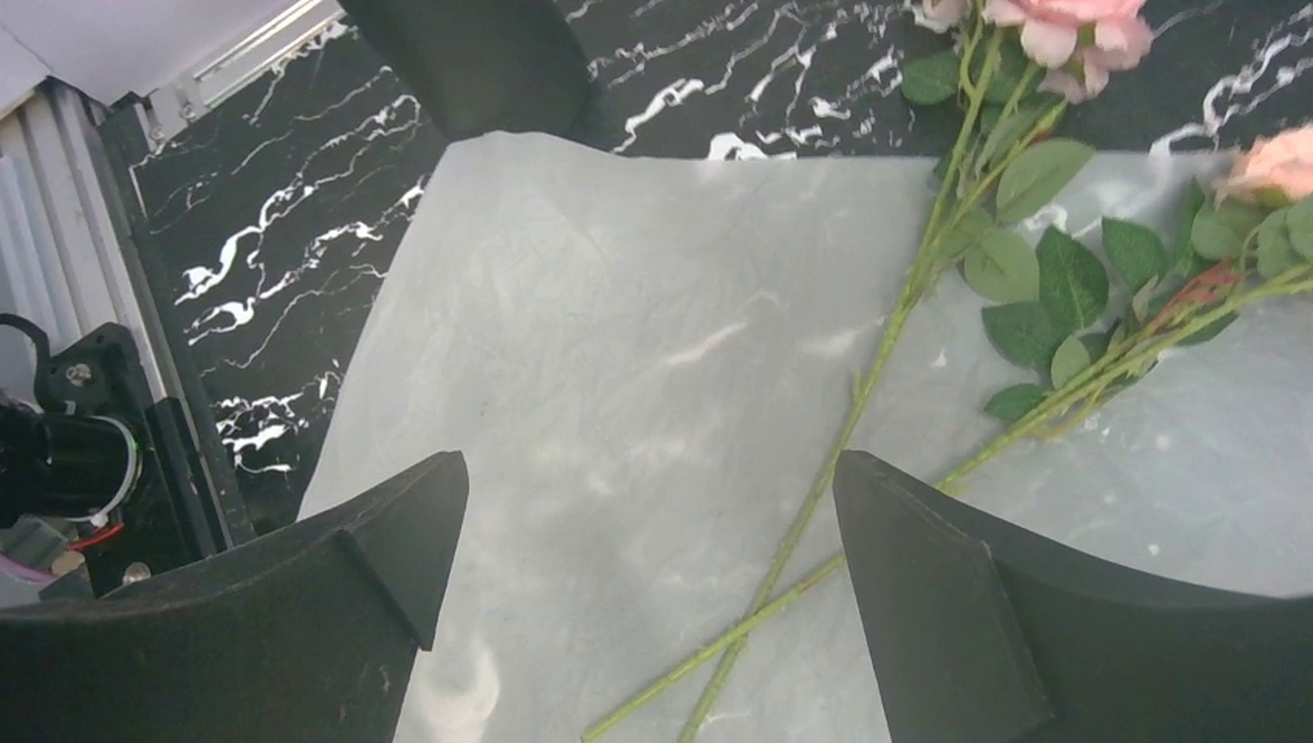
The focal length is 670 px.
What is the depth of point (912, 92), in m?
0.360
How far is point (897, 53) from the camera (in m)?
0.372
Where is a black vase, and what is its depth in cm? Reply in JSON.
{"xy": [485, 58], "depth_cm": 33.5}
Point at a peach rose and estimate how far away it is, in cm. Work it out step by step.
Pixel: (1270, 178)
Opposite edges: (1265, 138), (1265, 203)
Apparent span = 203 - 138 = 65 px
Physical span: about 2.8 cm
Distance from the camera = focal length * physical span / apparent span = 670 * 2.8 / 65 = 28.9 cm
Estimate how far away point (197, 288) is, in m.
0.450
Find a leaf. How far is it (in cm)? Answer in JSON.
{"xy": [1045, 166], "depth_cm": 32.3}
